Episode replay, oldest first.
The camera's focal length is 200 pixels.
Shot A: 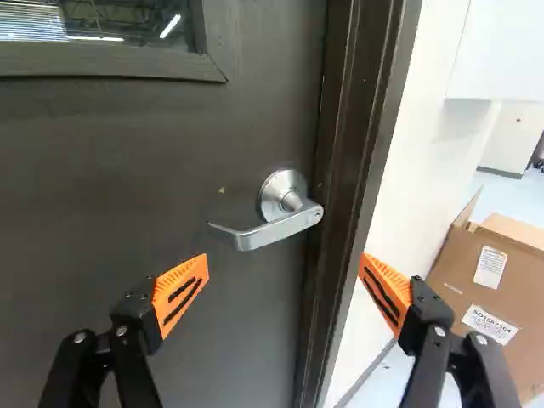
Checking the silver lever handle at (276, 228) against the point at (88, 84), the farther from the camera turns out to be the silver lever handle at (276, 228).
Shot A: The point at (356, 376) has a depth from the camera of 79 centimeters.
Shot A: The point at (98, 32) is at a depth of 14 centimeters.
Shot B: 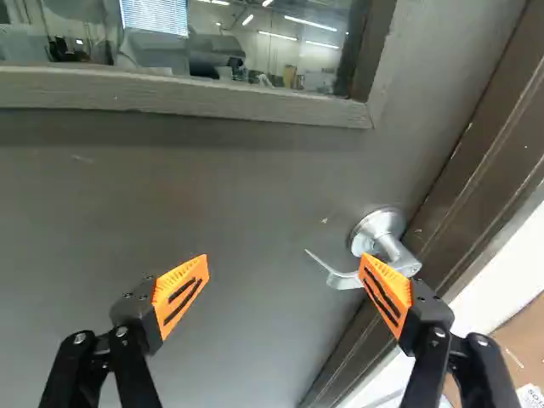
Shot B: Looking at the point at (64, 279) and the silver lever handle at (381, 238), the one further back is the silver lever handle at (381, 238).
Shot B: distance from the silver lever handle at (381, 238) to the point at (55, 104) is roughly 33 centimeters
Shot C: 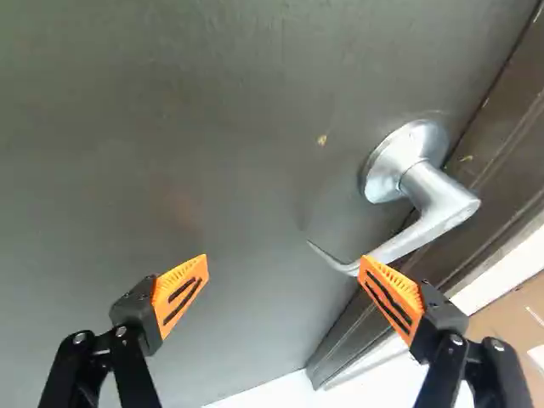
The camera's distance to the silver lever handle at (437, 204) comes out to 15 centimeters.
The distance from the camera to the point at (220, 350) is 39 centimeters.
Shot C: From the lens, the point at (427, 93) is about 15 centimeters away.
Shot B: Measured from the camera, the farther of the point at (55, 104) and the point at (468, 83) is the point at (468, 83).
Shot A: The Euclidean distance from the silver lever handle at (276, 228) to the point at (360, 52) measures 22 centimeters.
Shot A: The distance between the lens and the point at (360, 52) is 23 centimeters.
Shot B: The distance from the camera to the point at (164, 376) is 36 centimeters.
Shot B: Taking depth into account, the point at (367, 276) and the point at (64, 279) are 29 centimeters apart.
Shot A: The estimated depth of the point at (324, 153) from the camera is 30 centimeters.
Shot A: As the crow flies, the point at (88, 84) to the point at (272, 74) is 17 centimeters.
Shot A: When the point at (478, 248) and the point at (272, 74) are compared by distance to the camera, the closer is the point at (272, 74).
